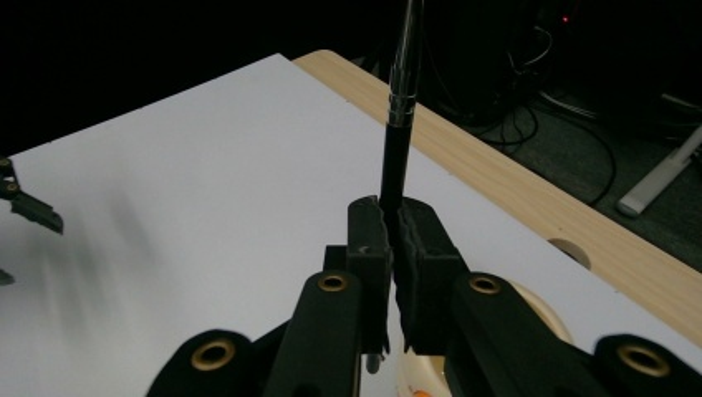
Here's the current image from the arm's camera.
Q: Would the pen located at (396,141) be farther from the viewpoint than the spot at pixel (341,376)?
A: Yes
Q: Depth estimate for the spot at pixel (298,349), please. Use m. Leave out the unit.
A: 0.055
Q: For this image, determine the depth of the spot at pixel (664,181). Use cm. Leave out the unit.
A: 131.9
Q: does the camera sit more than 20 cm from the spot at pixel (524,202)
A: Yes
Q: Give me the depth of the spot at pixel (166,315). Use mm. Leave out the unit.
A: 330
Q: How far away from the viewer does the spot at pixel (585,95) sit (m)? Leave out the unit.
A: 1.686
